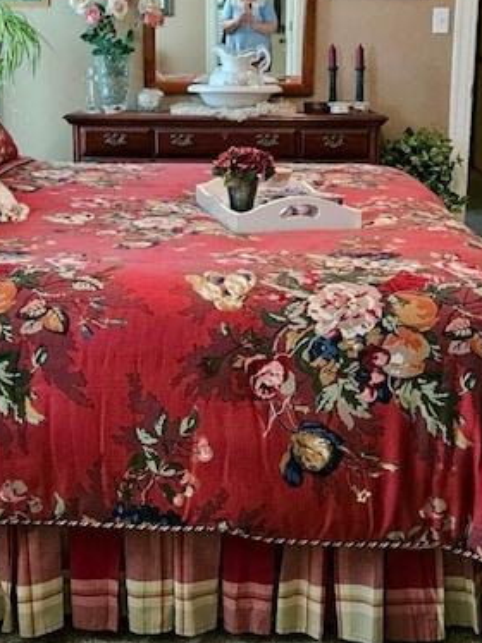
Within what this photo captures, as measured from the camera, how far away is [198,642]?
2100 mm

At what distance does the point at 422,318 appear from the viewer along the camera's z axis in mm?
1885

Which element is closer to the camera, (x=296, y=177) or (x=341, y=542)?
(x=341, y=542)

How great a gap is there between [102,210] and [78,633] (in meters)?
1.08

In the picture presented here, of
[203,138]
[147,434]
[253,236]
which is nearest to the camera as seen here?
[147,434]

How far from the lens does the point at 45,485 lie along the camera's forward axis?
1.92m

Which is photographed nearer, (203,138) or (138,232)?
(138,232)

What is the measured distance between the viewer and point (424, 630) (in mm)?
2054

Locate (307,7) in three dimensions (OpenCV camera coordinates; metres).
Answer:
(0.32, -1.50, 4.87)

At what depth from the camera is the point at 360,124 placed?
462 cm

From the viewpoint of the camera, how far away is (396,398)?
1.87m

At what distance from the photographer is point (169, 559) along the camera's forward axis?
2054mm

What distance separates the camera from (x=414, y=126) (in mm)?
5015

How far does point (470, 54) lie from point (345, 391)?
3.46 m

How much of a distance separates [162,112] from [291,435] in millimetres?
3119

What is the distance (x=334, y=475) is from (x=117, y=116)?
10.1 feet

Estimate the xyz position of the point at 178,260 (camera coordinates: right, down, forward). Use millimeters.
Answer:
(-128, -125, 2103)

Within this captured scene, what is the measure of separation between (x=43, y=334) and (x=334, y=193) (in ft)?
4.15

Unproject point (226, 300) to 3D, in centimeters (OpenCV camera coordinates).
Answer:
(-3, -4, 192)

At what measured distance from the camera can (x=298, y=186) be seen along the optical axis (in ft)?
9.49

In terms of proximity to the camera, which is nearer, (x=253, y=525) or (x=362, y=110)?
(x=253, y=525)

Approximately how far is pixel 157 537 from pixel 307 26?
135 inches

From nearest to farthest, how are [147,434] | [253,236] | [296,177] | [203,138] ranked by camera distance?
[147,434], [253,236], [296,177], [203,138]
